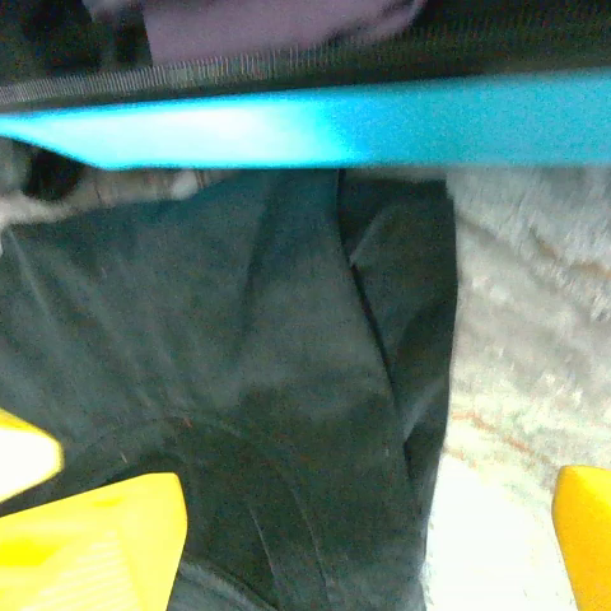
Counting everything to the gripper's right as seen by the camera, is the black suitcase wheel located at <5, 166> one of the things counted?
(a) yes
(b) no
b
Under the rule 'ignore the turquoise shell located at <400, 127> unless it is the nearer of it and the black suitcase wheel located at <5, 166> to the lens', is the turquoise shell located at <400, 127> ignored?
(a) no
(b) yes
a
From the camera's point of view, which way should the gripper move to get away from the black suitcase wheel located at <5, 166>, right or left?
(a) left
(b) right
b
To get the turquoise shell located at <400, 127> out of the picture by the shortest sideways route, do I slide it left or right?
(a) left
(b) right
b
